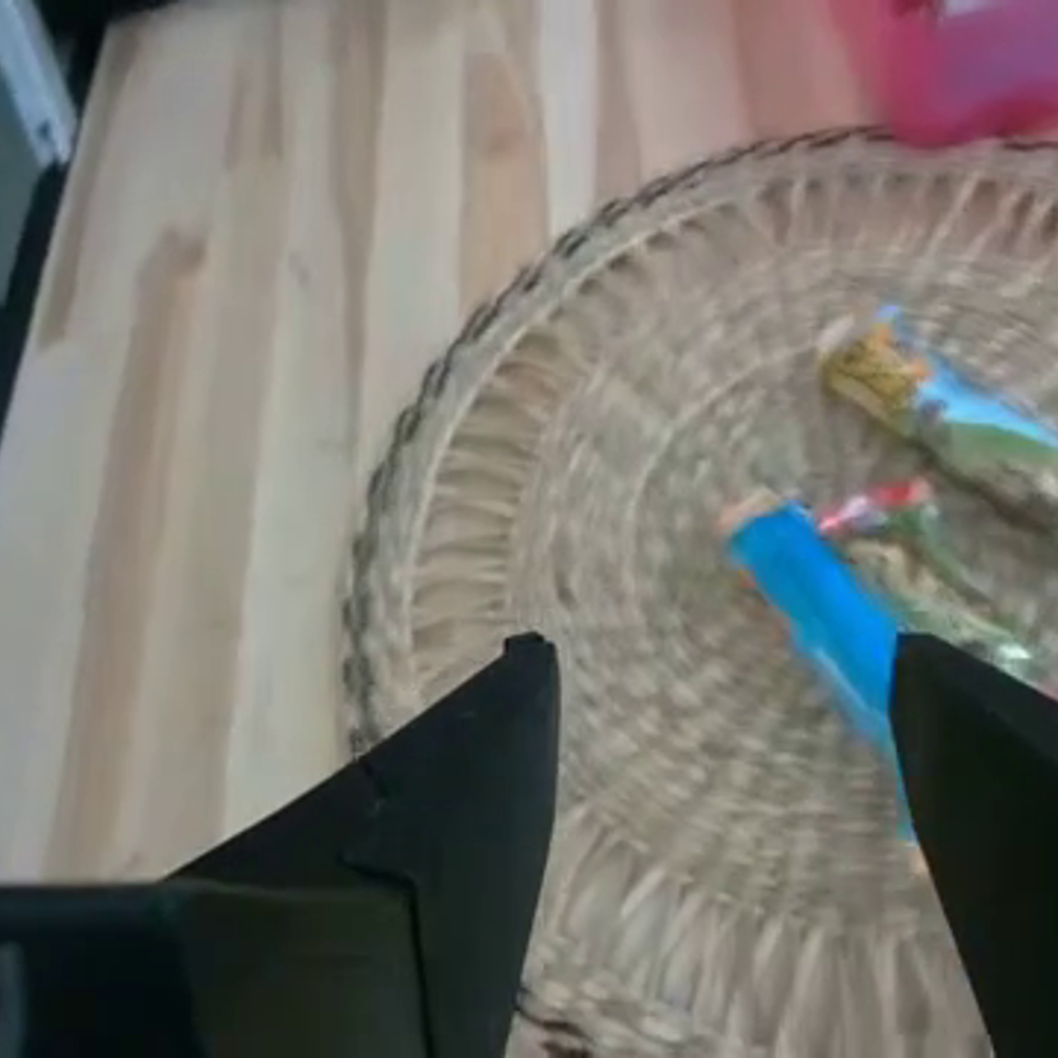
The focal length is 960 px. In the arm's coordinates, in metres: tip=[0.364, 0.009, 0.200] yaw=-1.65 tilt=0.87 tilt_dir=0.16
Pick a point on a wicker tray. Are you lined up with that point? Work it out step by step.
Wicker tray: pixel (742, 936)
Spot straight below the gripper: (874, 884)
Error right in the image ≈ -0.040 m
Error up in the image ≈ -0.013 m
Image right, in the arm's axes = (cos(yaw), sin(yaw)) = (cos(-1.65), sin(-1.65)) = (-0.079, -0.997)
Image up, in the arm's axes = (-sin(yaw), cos(yaw)) = (0.997, -0.079)
Move = error right × image right + error up × image up = -0.040 × (-0.079, -0.997) + (-0.013) × (0.997, -0.079) = (-0.010, 0.041) m
Goal = tip + move = (0.364, 0.009) + (-0.010, 0.041) = (0.354, 0.050) m
Length of the move = √((-0.010)² + 0.041²) = 0.042 m
Lined up (within 0.02 m)? 0.042 ≥ 0.02, so no
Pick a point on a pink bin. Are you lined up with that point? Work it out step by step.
Pink bin: pixel (977, 69)
Spot straight below the gripper: (874, 884)
Error right in the image ≈ 0.069 m
Error up in the image ≈ 0.282 m
Image right, in the arm's axes = (cos(yaw), sin(yaw)) = (cos(-1.65), sin(-1.65)) = (-0.079, -0.997)
Image up, in the arm's axes = (-sin(yaw), cos(yaw)) = (0.997, -0.079)
Move = error right × image right + error up × image up = 0.069 × (-0.079, -0.997) + 0.282 × (0.997, -0.079) = (0.276, -0.091) m
Goal = tip + move = (0.364, 0.009) + (0.276, -0.091) = (0.640, -0.082) m
Length of the move = √(0.276² + (-0.091)²) = 0.291 m
Lined up (within 0.02 m)? 0.291 ≥ 0.02, so no
